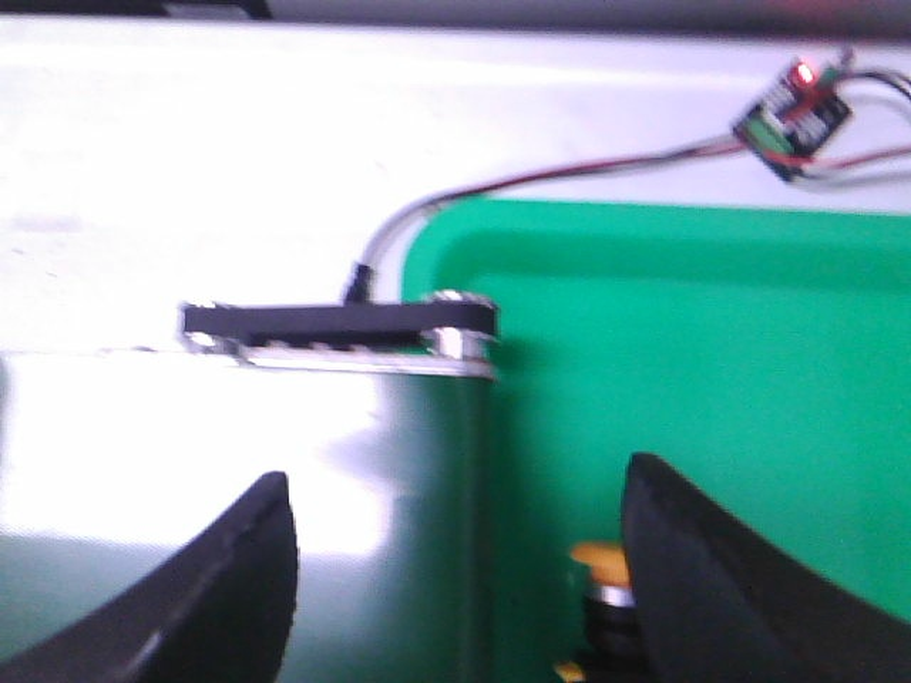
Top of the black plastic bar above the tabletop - 7 centimeters
